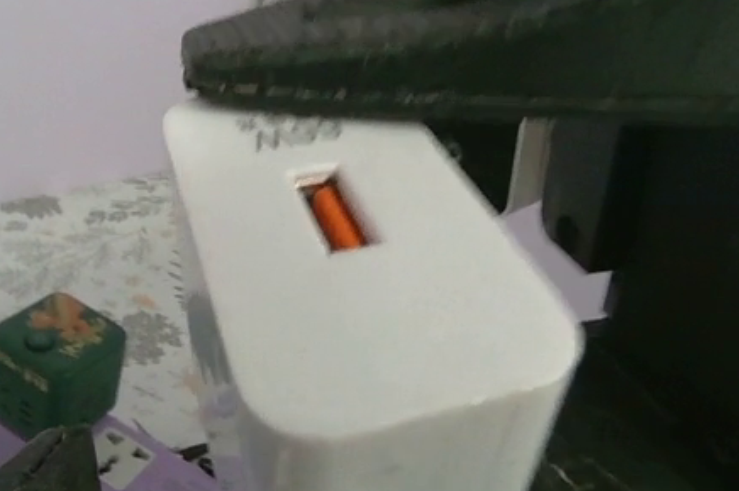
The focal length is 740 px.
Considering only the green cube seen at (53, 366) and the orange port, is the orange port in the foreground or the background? the foreground
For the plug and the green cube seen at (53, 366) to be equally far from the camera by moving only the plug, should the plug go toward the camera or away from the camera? away from the camera
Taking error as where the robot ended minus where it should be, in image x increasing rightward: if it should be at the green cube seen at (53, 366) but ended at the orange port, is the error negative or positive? positive
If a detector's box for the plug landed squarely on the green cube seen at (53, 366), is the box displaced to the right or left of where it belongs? left
